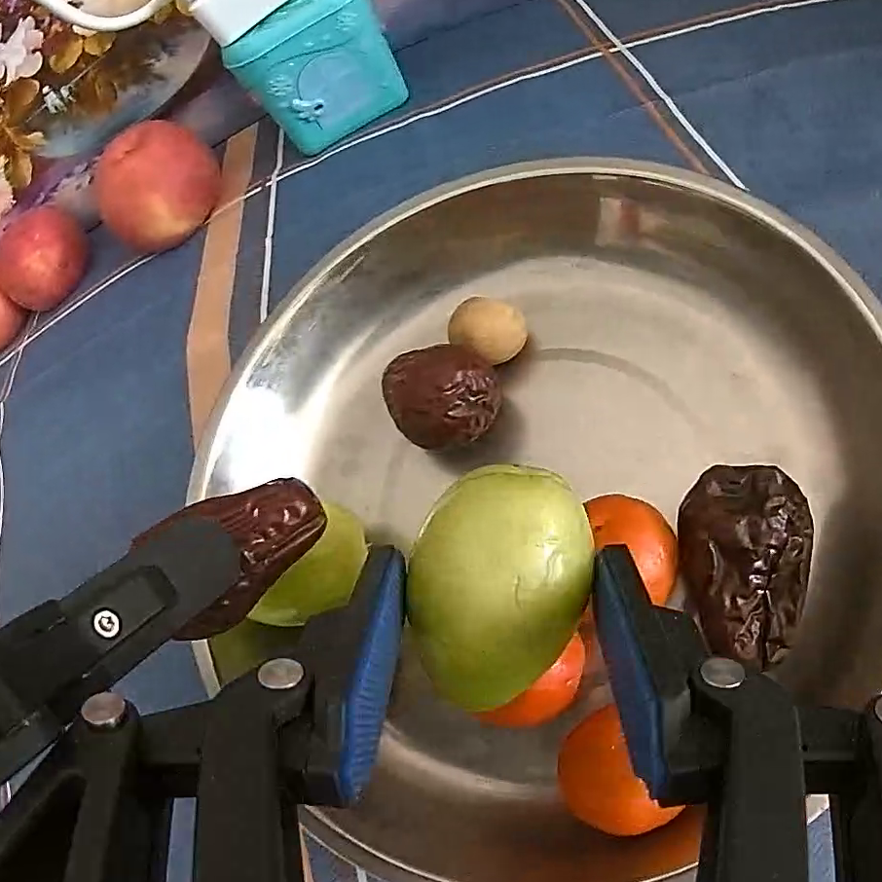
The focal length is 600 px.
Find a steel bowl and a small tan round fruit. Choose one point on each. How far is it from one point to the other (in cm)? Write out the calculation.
Steel bowl: pixel (837, 344), depth: about 15.0 cm
Small tan round fruit: pixel (487, 329), depth: about 19.0 cm
Gap across the image: about 10.0 cm
Depth gap = 19.0 - 15.0 = 4.0 cm
Straight-line distance = sqrt(gap across the image^2 + depth gap^2) = sqrt(10.0^2 + 4.0^2) = 10.8 cm
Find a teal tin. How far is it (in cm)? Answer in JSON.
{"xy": [321, 76], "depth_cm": 25.5}
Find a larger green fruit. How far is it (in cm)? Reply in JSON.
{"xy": [501, 582], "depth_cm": 10.6}
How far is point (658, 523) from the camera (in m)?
0.141
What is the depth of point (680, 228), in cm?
18.2
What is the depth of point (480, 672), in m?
0.108
